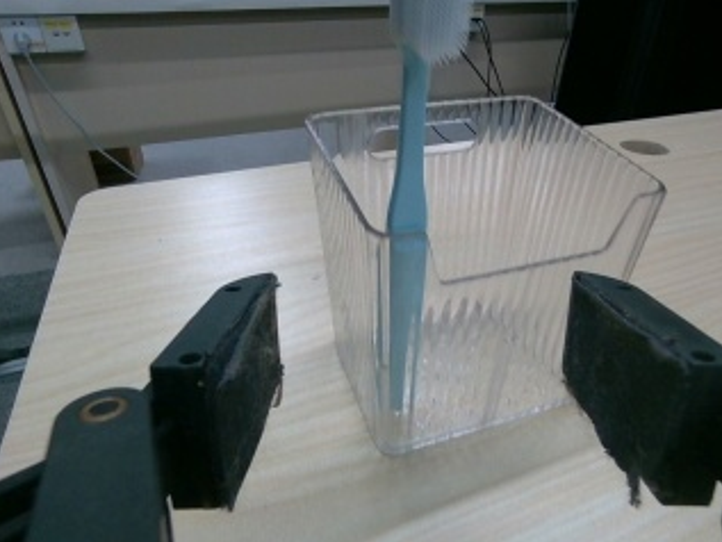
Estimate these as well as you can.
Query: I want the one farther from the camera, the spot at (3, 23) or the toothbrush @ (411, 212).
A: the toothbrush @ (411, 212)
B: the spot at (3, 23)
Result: B
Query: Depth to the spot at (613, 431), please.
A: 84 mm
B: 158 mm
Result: A
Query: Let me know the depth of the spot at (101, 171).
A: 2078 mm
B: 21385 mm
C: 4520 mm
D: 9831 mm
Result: A
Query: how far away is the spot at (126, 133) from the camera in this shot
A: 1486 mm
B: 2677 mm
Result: A
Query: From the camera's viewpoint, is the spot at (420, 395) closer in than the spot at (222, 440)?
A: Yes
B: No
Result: B
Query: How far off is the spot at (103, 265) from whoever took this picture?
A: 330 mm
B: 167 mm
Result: A
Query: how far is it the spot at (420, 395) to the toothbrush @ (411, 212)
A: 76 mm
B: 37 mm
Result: A
